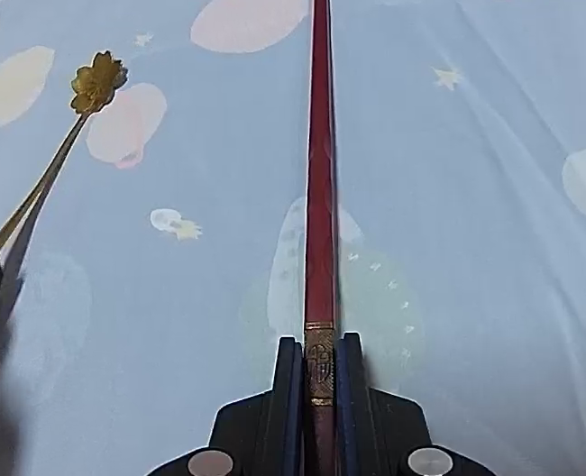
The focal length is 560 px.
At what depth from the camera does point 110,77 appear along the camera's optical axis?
212mm

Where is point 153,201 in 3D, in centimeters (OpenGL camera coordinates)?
(-4.5, 1.1, -17.5)

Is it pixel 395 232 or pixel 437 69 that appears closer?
pixel 395 232

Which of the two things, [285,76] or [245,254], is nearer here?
[245,254]

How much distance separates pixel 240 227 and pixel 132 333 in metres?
0.044

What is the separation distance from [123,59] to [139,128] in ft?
0.151

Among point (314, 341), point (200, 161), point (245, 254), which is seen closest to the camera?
point (314, 341)

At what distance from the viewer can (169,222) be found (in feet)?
0.554

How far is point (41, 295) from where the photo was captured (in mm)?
170

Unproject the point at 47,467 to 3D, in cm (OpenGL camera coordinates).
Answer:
(-7.0, -6.5, -13.9)

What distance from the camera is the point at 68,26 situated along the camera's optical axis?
9.83 inches

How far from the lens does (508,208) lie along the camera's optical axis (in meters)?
0.139

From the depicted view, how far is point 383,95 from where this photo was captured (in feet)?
0.557

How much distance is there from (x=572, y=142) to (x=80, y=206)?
15.9 cm

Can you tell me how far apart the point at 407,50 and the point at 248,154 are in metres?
0.063

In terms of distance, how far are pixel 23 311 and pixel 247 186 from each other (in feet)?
0.281

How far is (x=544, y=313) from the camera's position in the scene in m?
0.123

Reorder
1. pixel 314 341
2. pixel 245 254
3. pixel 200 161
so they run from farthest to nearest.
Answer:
pixel 200 161 → pixel 245 254 → pixel 314 341

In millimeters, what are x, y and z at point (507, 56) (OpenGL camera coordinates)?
(68, 58, -164)

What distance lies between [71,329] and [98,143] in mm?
73

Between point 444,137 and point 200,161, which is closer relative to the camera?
point 444,137

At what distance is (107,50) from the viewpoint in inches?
8.93

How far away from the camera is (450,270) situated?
0.136 m
